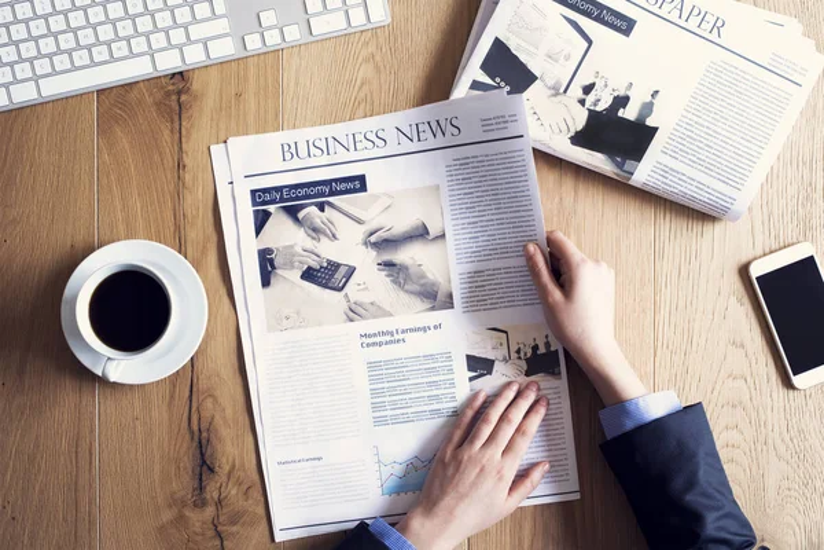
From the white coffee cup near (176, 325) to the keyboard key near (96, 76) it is 0.233 meters.
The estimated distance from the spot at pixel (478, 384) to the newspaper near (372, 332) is 0.104 meters.
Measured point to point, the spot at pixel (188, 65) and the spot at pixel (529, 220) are 0.330 meters apart.
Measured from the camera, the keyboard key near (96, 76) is 0.919 meters away.
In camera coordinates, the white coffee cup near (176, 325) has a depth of 0.898 meters.
